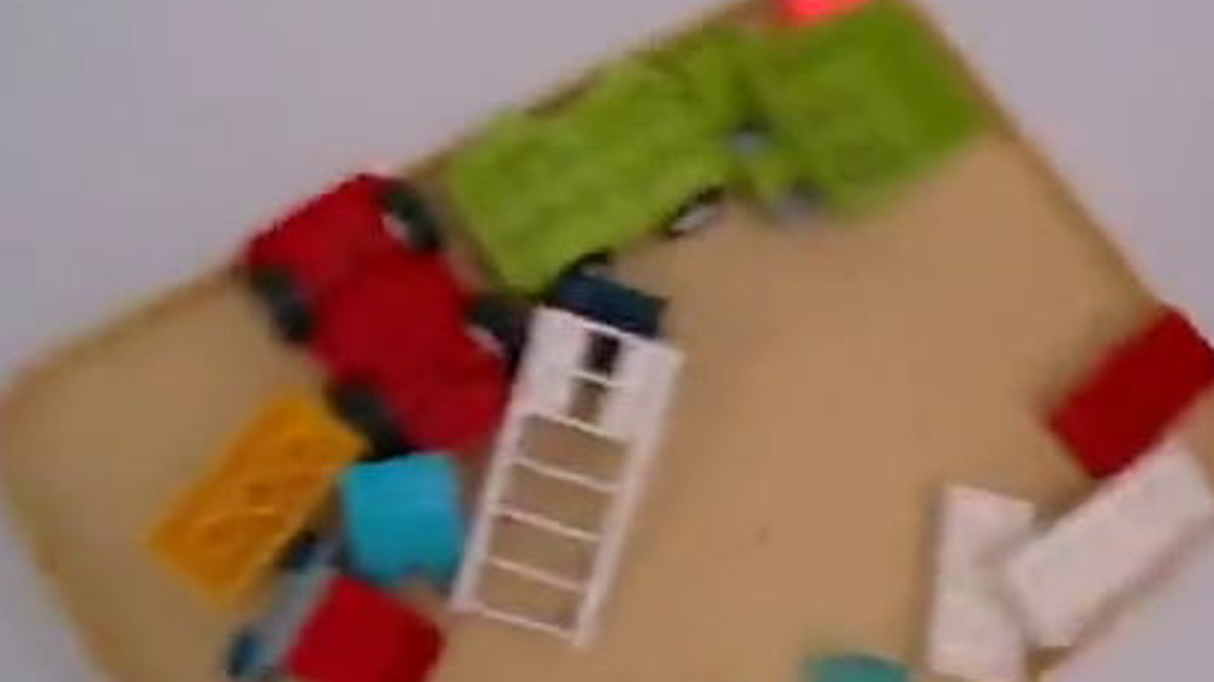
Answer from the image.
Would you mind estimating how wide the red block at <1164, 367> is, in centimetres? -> 3.2 centimetres.
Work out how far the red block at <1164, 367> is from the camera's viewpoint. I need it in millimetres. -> 422 millimetres.
